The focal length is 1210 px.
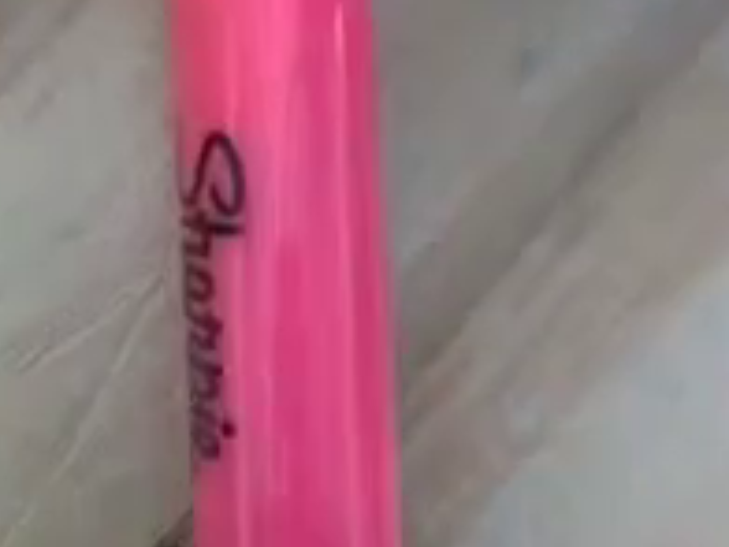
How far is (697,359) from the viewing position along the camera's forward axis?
117 millimetres

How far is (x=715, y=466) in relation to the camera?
11.8 centimetres

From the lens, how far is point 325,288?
0.093 meters

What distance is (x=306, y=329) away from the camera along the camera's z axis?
9.2 centimetres

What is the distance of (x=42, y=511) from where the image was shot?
0.100 meters

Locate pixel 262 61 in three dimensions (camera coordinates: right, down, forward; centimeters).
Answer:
(-0.8, -1.6, 9.4)

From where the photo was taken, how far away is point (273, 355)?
3.62 inches

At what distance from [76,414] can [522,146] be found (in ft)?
0.155

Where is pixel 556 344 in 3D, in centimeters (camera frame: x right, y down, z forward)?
(1.7, 0.7, 11.5)

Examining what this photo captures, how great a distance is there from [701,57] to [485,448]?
0.040 meters

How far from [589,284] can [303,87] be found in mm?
37

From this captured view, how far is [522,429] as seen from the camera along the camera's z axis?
0.377 feet

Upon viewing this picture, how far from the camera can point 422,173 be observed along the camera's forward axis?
0.113 m

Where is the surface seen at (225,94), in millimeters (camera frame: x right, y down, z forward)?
(-11, -14, 94)

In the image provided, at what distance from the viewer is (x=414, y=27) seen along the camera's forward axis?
112 millimetres
